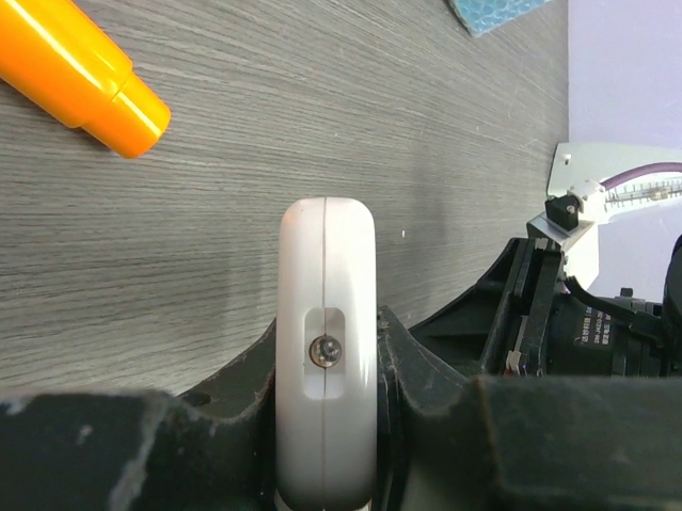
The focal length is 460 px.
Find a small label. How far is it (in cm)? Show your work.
Position in the image: (596, 321)
Endpoints: (592, 348), (597, 311)
Apparent size = sqrt((597 - 592)^2 + (348 - 311)^2) = 37 px
Real size: about 2.1 cm
Distance from the camera = focal length * real size / apparent size = 460 * 2.1 / 37 = 26.1 cm
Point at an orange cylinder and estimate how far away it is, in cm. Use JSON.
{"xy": [33, 38], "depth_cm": 12.9}
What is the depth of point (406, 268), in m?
0.344
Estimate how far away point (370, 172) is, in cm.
30.7
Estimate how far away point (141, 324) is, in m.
0.184
